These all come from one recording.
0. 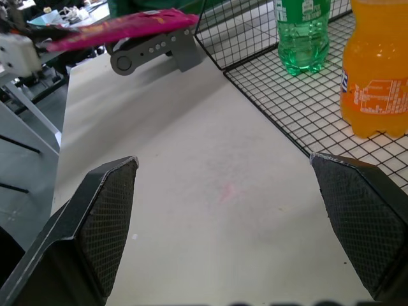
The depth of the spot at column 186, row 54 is 41.4 cm.
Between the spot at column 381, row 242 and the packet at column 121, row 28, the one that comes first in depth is the spot at column 381, row 242.
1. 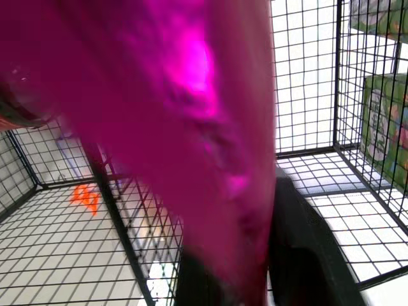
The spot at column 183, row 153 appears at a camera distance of 6.8 cm.
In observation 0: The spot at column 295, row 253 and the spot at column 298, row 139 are 11.9 cm apart.
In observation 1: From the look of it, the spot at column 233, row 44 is 6.9 cm from the camera.
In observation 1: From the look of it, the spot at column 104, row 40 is 6.2 cm from the camera.
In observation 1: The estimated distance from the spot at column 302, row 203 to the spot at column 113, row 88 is 5.9 cm.
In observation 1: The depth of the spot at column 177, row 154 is 6.8 cm.
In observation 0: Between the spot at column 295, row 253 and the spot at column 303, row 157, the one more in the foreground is the spot at column 295, row 253.
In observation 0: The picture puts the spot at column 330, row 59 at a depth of 33.2 cm.
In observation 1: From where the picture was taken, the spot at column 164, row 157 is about 6.8 cm away.
